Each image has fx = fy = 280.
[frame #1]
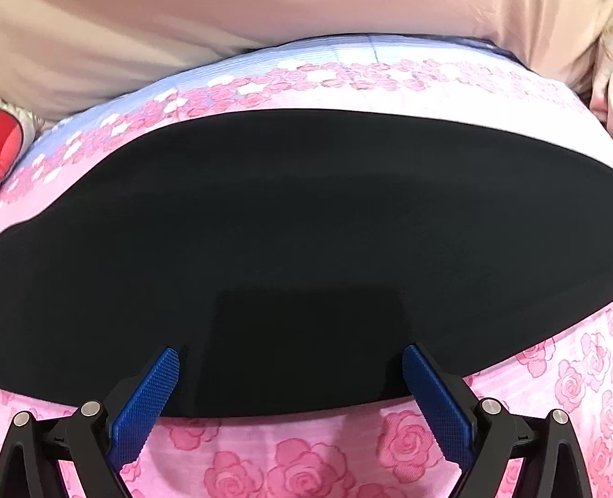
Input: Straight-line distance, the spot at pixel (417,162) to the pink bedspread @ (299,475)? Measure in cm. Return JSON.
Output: {"answer_cm": 20.0}
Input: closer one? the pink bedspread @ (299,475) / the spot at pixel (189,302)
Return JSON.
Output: {"answer": "pink bedspread @ (299,475)"}
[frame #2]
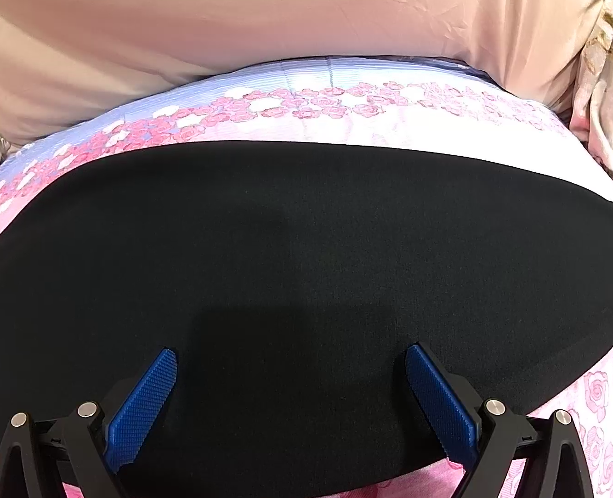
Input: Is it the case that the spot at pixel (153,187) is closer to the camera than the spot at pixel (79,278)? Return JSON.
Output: {"answer": false}
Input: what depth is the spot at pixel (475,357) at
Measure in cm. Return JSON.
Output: {"answer_cm": 10.8}
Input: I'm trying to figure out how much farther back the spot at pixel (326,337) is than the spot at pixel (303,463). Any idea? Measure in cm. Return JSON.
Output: {"answer_cm": 3.2}
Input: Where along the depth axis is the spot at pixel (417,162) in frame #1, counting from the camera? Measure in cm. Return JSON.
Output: {"answer_cm": 18.3}
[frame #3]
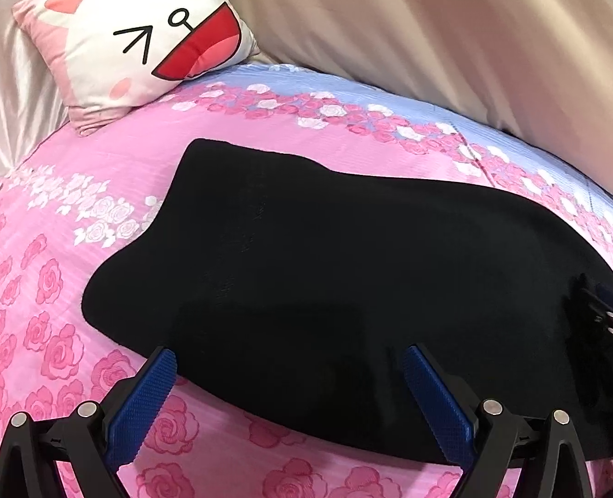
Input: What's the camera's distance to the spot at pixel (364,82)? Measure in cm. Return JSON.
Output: {"answer_cm": 45.1}
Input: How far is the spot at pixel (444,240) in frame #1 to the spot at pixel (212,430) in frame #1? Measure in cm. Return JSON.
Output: {"answer_cm": 15.9}
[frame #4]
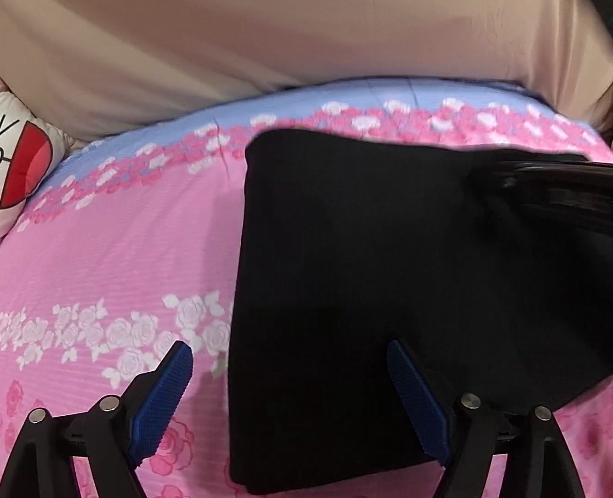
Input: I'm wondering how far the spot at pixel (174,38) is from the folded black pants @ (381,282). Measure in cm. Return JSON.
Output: {"answer_cm": 43.5}
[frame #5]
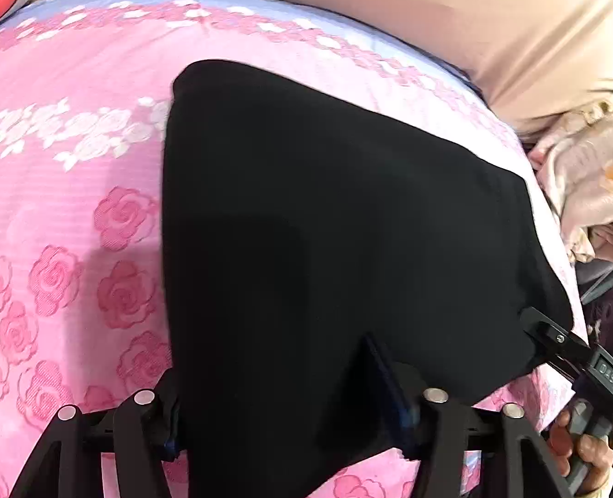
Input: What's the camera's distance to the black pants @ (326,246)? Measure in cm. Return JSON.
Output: {"answer_cm": 12.6}
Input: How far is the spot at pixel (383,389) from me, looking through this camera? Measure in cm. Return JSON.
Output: {"answer_cm": 8.5}
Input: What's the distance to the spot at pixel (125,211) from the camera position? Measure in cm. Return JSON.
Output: {"answer_cm": 12.3}
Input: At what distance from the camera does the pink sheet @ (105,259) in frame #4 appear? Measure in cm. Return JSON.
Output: {"answer_cm": 23.3}
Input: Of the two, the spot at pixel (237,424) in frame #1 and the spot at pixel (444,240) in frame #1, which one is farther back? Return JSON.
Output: {"answer": "spot at pixel (444,240) in frame #1"}
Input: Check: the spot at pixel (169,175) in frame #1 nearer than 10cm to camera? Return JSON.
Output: {"answer": false}
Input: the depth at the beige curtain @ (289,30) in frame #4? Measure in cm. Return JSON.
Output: {"answer_cm": 30.9}
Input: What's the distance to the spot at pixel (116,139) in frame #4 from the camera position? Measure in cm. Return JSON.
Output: {"answer_cm": 45.7}
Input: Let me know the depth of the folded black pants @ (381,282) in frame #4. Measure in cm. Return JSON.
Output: {"answer_cm": 13.6}
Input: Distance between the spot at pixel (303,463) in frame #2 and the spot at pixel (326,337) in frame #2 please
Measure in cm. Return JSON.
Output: {"answer_cm": 5.4}
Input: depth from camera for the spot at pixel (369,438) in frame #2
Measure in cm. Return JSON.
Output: {"answer_cm": 9.2}
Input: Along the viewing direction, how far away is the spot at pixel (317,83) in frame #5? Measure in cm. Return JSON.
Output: {"answer_cm": 25.5}
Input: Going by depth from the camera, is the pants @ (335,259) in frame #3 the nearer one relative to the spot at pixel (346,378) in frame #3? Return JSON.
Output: {"answer": false}
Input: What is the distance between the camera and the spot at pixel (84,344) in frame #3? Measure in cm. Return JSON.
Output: {"answer_cm": 13.1}
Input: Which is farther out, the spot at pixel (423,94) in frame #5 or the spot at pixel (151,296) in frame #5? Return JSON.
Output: {"answer": "spot at pixel (423,94) in frame #5"}
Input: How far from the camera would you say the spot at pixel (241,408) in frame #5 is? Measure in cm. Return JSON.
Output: {"answer_cm": 8.1}
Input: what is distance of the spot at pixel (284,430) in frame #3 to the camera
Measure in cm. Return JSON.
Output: {"answer_cm": 11.9}
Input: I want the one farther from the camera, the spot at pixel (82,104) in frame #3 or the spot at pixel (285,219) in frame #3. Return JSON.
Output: {"answer": "spot at pixel (82,104) in frame #3"}
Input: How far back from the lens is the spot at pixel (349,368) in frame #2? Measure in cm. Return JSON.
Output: {"answer_cm": 11.0}
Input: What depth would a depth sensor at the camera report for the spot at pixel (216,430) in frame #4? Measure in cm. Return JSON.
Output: {"answer_cm": 12.7}
